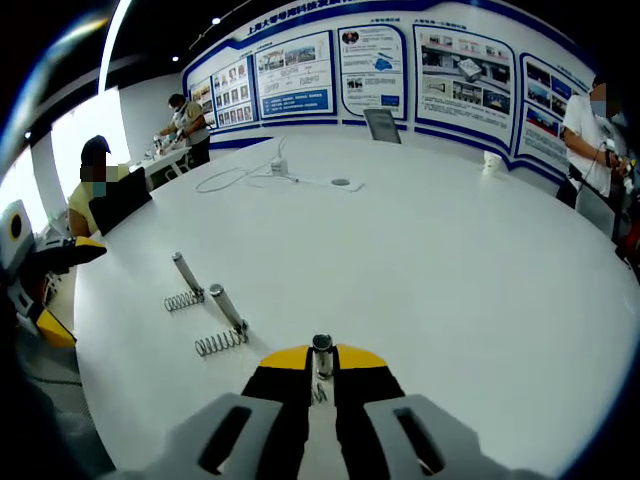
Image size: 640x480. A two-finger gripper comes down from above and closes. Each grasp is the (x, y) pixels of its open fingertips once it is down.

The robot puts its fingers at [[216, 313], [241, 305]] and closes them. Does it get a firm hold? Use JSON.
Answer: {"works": true}

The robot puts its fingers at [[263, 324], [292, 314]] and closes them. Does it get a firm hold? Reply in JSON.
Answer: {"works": false, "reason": "misses"}

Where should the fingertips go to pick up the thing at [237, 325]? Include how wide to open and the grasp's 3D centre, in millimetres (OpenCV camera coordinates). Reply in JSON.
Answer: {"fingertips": [[213, 320], [244, 301]], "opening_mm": 34, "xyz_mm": [-82, 55, 163]}

